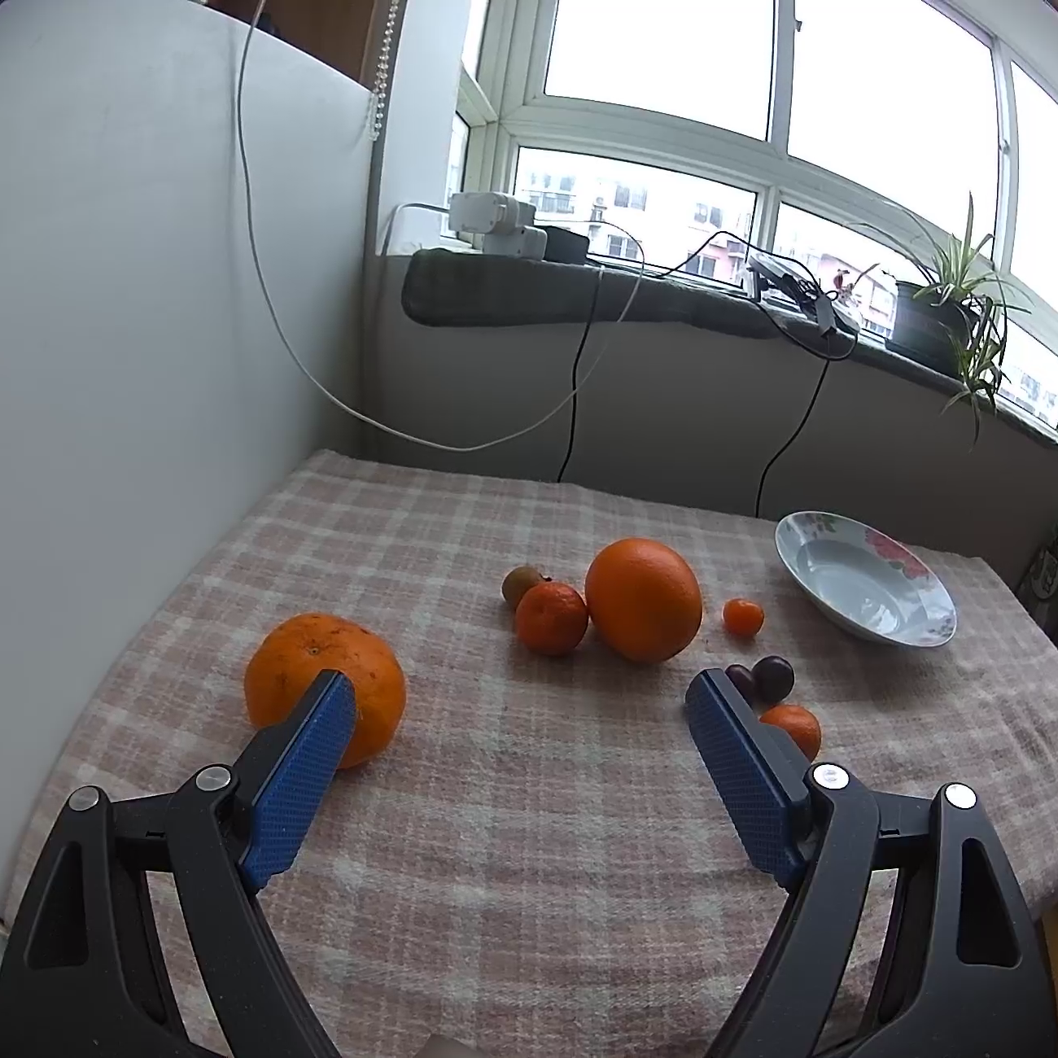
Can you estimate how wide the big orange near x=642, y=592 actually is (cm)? About 6cm
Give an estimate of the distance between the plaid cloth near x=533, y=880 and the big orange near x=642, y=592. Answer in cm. About 15cm
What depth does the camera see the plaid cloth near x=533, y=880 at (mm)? About 166mm
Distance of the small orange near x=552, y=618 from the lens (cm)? About 27cm
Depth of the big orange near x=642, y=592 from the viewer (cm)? About 25cm
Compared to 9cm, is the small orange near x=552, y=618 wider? No
